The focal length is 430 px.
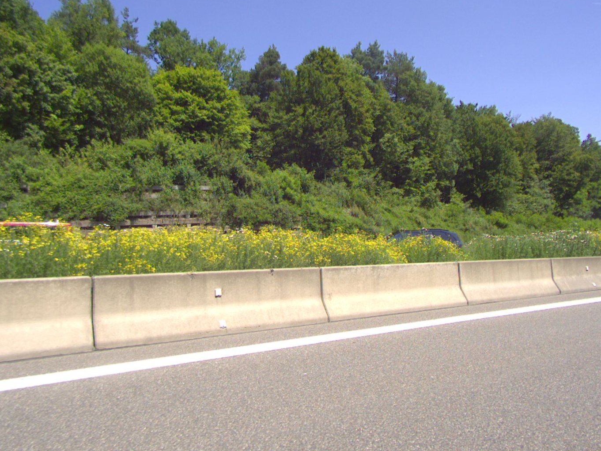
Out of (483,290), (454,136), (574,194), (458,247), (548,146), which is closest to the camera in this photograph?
(483,290)

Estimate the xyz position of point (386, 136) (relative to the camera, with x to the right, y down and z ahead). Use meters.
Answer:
(9.15, -9.18, 47.78)

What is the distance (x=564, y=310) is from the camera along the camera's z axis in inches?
331

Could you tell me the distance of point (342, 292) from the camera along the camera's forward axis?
7.36 m

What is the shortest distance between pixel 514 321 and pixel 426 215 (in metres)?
41.3

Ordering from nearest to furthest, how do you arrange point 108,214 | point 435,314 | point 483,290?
1. point 435,314
2. point 483,290
3. point 108,214

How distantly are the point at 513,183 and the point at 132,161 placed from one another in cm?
5474

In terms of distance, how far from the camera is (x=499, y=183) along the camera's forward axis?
59.2 m

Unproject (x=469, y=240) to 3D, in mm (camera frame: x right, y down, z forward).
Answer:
(4600, 408, 12375)

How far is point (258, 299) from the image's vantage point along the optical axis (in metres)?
6.42

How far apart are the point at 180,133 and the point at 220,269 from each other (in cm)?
3157

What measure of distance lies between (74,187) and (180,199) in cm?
680

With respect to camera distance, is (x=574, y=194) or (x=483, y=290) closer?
(x=483, y=290)

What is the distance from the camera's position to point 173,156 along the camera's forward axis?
30639 mm

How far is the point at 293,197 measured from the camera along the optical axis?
36.0 metres

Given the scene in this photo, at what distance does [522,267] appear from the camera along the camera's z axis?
10.5m

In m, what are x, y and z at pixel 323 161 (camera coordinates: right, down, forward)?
(2.26, -6.15, 44.17)

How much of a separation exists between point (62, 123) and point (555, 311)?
32.3 meters

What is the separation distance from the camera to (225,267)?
6648 millimetres

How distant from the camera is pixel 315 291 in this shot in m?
7.05

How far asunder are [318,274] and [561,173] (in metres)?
83.9

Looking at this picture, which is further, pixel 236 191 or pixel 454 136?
pixel 454 136

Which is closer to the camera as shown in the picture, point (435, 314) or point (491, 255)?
point (435, 314)
